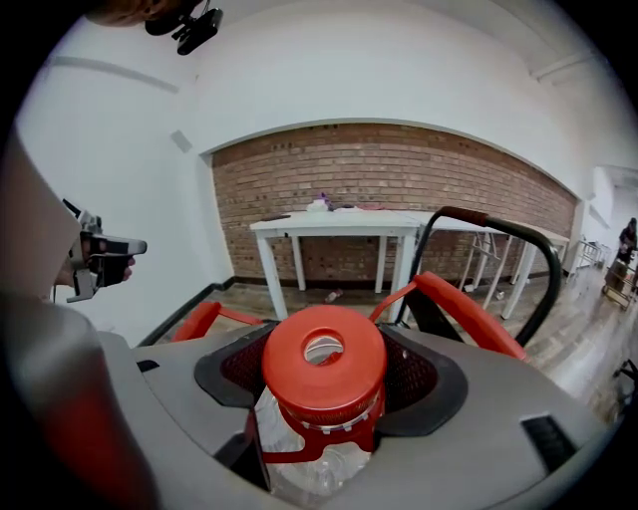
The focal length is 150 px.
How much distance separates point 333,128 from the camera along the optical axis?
3.141ft

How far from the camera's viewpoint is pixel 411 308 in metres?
0.584

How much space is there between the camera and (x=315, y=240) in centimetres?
130.7

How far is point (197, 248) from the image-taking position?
1245mm

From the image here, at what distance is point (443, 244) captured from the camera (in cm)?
115.6

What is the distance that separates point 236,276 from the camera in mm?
1589

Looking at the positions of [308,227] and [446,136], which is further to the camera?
[446,136]

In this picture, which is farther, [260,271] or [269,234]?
[260,271]

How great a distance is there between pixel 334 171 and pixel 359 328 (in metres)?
1.218

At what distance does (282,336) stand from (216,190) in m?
1.729

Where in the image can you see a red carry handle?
(468, 309)

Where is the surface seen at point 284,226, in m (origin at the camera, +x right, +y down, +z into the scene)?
(-0.195, -0.134, 0.683)

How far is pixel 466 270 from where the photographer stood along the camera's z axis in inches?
42.52

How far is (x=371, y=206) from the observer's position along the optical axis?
1106 mm

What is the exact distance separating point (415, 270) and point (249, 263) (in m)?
1.501

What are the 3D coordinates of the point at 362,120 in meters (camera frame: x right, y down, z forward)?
(0.249, -0.942, 0.828)

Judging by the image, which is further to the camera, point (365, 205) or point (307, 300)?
point (307, 300)

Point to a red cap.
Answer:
(324, 361)

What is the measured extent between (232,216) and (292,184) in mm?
697
